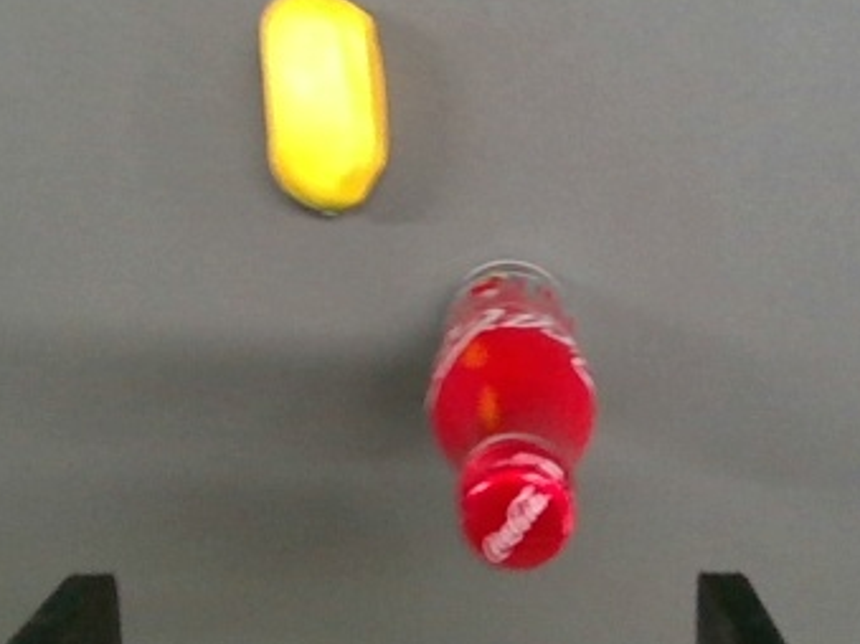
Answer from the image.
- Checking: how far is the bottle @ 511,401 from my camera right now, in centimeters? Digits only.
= 25.6
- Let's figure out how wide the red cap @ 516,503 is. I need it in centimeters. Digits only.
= 2.4
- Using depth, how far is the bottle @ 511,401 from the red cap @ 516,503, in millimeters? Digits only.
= 48
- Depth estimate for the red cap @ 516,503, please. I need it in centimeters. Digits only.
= 21.1
